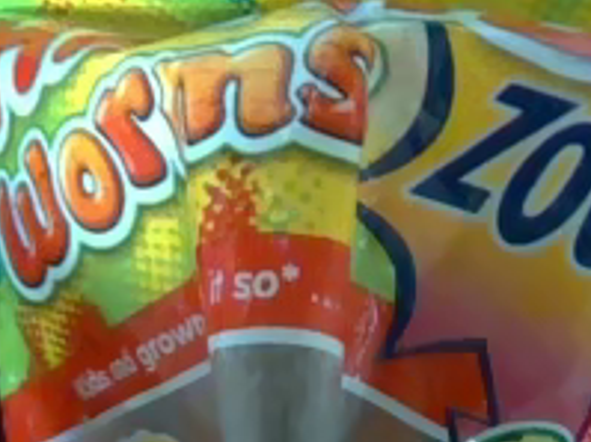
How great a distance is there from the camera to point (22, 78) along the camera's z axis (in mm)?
116

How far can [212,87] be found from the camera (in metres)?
0.105

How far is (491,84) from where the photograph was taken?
0.346ft

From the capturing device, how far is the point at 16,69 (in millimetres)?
117
